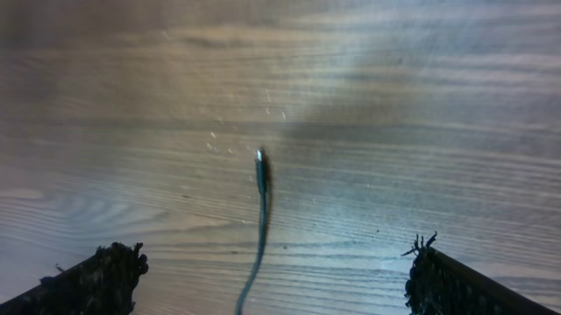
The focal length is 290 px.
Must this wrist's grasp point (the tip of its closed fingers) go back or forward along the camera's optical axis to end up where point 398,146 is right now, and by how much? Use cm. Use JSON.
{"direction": "forward", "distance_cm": 9.9}

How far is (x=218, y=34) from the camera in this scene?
216 millimetres

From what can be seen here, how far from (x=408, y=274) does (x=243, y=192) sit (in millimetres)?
145

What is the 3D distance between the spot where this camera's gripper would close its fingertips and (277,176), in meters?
0.14

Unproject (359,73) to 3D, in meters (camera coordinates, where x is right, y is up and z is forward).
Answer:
(0.055, 0.055, 0.189)

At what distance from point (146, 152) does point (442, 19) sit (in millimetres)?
258

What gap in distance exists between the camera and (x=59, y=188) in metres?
0.33

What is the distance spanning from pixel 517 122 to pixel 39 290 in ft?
0.74

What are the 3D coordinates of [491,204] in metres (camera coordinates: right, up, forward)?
(0.139, -0.031, 0.183)

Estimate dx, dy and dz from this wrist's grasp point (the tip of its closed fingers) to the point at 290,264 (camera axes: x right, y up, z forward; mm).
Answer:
(11, -60, 154)

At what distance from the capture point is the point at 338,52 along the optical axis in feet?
0.62

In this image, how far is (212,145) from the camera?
0.24 metres

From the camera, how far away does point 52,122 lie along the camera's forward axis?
1.008ft

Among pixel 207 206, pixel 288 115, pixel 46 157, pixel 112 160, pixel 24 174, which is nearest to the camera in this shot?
pixel 288 115

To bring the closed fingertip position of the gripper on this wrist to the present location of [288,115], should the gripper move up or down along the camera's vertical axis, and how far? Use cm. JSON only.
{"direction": "up", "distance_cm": 6.5}

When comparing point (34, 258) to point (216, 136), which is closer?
point (216, 136)

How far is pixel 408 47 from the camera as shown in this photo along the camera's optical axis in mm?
176

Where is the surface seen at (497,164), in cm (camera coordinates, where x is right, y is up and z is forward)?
(13.7, -0.5, 17.6)

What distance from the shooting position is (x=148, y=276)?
0.32 meters

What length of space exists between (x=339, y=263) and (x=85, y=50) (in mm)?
300

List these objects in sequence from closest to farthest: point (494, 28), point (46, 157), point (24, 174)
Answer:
point (494, 28)
point (46, 157)
point (24, 174)

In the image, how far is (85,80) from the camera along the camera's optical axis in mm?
274

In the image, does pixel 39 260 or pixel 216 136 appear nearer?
pixel 216 136

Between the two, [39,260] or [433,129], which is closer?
[433,129]

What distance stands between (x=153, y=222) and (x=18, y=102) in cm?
21.0

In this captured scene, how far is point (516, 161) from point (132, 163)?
0.31 m

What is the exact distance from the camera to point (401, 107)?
18.6 cm
